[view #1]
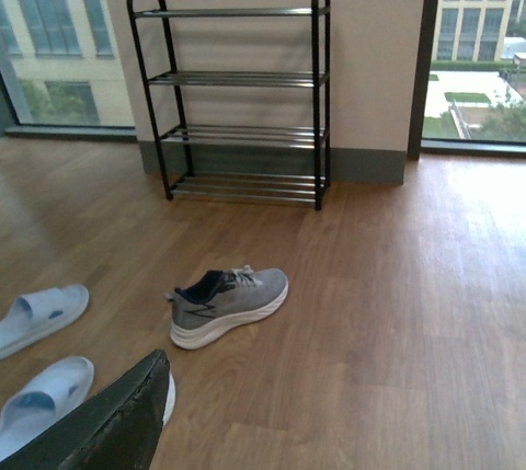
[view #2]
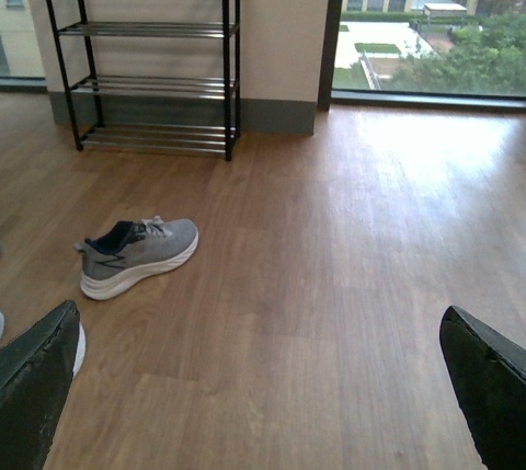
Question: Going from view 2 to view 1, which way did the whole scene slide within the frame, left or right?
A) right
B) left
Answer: A

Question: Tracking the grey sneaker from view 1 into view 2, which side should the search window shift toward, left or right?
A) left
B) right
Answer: A

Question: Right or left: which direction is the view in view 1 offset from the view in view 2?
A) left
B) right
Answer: A

